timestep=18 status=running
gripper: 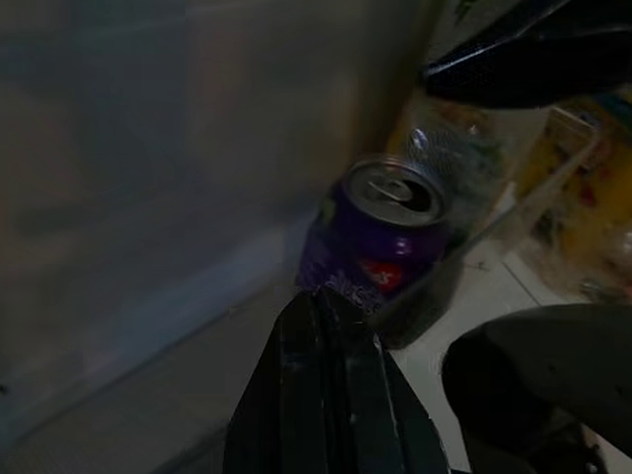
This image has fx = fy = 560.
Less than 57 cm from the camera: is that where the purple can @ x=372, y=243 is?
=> Yes
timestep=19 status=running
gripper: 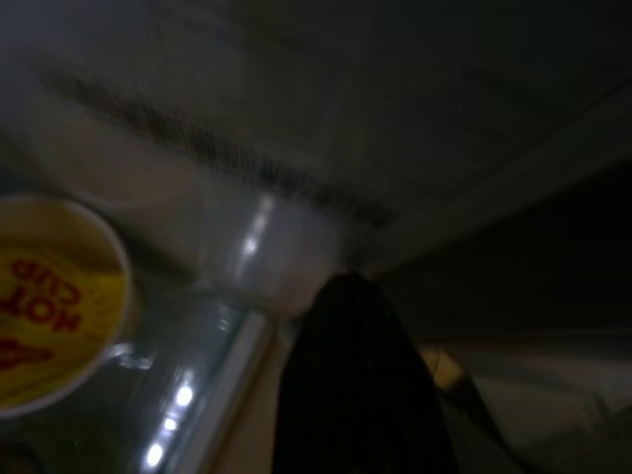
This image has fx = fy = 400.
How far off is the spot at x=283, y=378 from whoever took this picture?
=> 8.1 cm
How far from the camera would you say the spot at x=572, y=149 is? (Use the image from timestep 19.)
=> 7.4 cm
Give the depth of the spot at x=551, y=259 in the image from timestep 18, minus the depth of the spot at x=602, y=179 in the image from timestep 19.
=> 74.6 cm
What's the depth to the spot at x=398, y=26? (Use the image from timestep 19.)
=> 6.0 cm
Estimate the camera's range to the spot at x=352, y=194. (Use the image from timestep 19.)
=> 8.4 cm
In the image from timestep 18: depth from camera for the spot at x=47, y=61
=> 20.3 cm
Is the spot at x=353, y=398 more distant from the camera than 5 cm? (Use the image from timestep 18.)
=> Yes
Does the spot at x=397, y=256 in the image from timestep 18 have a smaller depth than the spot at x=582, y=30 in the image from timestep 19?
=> No
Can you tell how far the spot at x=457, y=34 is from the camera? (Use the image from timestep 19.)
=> 6.0 cm
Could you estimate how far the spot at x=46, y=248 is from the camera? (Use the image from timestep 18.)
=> 25.2 cm
